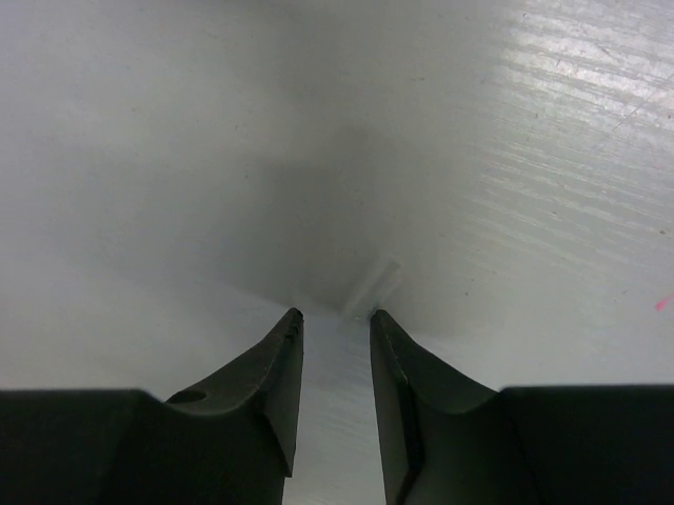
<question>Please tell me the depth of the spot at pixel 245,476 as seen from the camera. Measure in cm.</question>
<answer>6 cm</answer>
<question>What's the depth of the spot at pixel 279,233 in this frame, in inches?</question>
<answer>6 in</answer>
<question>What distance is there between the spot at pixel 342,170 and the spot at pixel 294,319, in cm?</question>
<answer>5 cm</answer>
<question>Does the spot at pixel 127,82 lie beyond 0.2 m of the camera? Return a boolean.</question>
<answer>false</answer>
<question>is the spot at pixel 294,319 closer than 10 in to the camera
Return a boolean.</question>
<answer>true</answer>
